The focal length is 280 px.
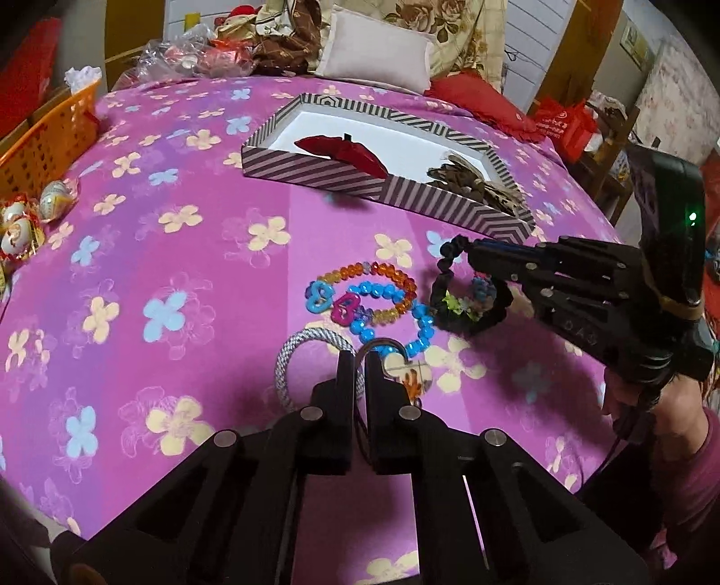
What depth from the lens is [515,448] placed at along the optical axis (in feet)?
0.197

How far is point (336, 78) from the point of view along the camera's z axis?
0.706 metres

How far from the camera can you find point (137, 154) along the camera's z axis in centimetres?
23.6

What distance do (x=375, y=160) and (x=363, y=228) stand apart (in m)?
0.064

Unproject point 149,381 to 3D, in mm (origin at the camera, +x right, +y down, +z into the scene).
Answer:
(-130, 54, 132)

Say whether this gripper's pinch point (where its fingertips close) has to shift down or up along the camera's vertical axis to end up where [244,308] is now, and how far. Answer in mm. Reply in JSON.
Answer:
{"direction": "up", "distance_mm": 26}

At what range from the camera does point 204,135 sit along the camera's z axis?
0.283 meters

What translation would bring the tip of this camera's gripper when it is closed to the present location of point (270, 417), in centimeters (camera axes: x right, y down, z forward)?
(-4.9, 3.5, 1.2)

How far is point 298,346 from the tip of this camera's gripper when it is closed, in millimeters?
54

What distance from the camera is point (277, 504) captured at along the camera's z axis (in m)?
0.046

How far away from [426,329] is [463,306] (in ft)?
0.128

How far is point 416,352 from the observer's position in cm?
18.1

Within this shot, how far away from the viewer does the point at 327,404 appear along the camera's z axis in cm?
8.6

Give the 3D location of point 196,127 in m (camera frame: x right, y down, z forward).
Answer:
(-0.245, -0.258, 0.317)

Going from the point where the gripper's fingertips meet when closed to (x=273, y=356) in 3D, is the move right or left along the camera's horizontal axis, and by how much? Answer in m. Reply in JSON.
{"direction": "left", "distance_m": 0.051}

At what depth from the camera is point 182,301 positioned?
16.9cm

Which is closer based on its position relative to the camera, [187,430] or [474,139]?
[187,430]

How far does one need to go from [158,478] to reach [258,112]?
0.490 m

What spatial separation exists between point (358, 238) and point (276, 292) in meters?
0.088

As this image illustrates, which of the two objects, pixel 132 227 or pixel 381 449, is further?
pixel 132 227

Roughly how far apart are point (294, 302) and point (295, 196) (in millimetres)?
121

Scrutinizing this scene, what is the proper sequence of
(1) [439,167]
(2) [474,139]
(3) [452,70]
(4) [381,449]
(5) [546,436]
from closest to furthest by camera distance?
(4) [381,449], (5) [546,436], (1) [439,167], (2) [474,139], (3) [452,70]

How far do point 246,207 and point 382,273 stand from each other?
0.452 ft

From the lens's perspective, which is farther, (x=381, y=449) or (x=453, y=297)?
(x=453, y=297)

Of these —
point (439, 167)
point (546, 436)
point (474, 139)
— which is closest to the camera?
point (546, 436)

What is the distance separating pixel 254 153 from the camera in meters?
0.233

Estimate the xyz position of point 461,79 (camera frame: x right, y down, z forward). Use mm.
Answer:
(377, -776, 722)
